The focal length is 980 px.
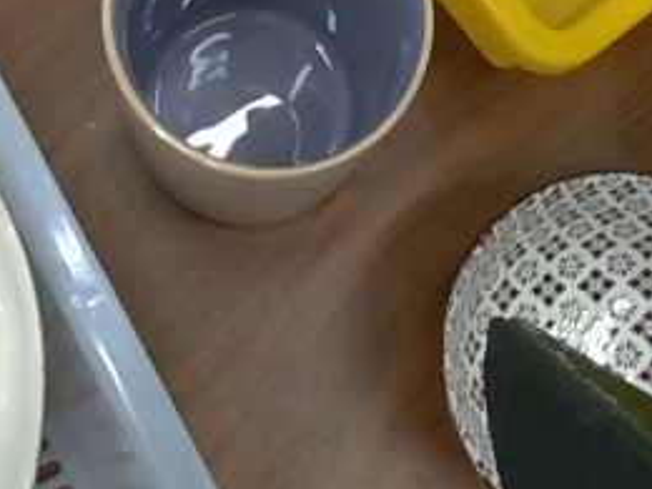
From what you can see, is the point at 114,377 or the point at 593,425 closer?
the point at 593,425

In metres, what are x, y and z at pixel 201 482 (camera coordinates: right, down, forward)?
(-0.031, 0.059, 0.246)

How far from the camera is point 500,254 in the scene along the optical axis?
299 millimetres

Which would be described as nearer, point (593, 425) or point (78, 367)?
point (593, 425)

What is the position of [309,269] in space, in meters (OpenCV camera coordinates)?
(-0.007, 0.009, 0.360)

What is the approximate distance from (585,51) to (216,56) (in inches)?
5.02

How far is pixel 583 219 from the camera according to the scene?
30.8 centimetres

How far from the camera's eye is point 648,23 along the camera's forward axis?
0.385 meters

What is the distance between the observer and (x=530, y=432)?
12.9 cm

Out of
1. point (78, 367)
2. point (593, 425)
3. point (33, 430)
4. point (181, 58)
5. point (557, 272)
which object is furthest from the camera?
point (181, 58)

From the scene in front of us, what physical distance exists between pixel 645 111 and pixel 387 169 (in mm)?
103

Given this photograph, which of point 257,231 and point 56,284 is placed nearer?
point 56,284

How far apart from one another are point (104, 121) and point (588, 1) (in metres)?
0.190

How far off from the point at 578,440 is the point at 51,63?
0.946 ft

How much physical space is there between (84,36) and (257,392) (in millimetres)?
146

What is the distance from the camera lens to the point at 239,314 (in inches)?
13.98

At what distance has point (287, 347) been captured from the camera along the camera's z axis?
1.169ft

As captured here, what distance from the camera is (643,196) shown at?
31.6cm

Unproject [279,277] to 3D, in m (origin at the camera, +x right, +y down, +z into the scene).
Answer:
(-0.017, 0.011, 0.358)

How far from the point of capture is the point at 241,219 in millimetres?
332

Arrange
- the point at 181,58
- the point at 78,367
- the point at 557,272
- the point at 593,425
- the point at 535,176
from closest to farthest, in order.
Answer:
the point at 593,425 → the point at 78,367 → the point at 557,272 → the point at 181,58 → the point at 535,176

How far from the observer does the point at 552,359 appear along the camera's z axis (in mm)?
124

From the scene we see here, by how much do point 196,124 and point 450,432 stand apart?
0.144 meters
